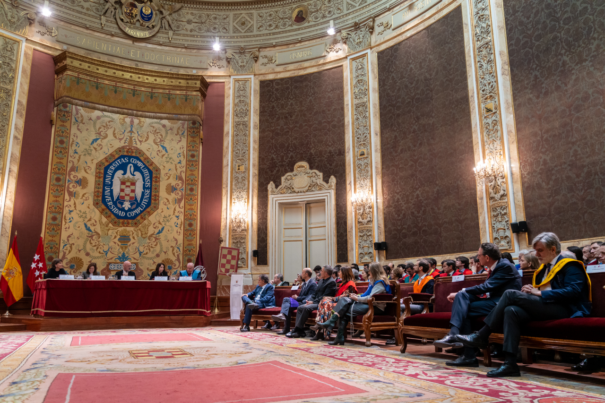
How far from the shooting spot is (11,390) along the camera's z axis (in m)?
2.79

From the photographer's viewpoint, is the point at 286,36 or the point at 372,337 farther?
the point at 286,36

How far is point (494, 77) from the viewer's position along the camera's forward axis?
27.6 feet

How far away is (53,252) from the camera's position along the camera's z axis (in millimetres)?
10188

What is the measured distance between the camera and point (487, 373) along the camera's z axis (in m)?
3.41

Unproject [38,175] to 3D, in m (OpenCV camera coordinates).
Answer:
(-5.99, -0.60, 10.33)

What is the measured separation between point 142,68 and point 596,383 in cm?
1158

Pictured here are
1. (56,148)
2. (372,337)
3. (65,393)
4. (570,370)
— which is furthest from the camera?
(56,148)

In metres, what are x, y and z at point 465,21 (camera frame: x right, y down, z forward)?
(3.27, -3.61, 9.12)

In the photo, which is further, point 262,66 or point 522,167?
point 262,66

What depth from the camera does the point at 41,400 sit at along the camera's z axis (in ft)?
8.23

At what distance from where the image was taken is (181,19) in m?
12.6

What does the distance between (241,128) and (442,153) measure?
17.6ft

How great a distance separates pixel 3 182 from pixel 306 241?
271 inches

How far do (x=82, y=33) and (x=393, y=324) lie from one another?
1053cm

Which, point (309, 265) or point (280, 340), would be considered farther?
point (309, 265)

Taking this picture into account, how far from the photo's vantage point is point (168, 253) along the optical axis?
11.3 metres

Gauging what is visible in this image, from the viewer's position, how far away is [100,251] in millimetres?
10758

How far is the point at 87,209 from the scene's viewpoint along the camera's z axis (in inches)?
426

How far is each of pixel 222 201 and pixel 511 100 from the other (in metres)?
7.13

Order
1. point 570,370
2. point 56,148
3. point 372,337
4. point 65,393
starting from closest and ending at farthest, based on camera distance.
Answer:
point 65,393, point 570,370, point 372,337, point 56,148

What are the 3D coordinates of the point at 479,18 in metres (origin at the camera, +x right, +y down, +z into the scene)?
(3.44, -3.57, 8.87)

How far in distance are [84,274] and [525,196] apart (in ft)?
28.5
